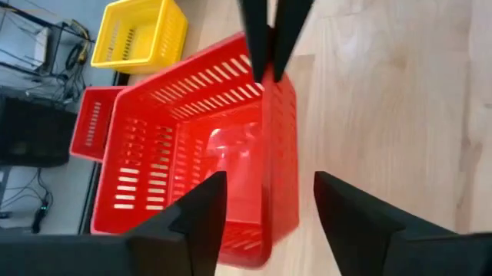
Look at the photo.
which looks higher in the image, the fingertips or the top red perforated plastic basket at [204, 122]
The top red perforated plastic basket at [204, 122].
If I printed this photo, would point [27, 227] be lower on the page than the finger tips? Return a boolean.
True.
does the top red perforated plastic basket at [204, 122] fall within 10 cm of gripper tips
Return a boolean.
False
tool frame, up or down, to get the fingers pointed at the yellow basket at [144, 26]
Up.
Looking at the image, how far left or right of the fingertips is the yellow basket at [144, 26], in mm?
Left: 198 mm.
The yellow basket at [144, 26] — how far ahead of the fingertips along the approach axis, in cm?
39.1 cm.
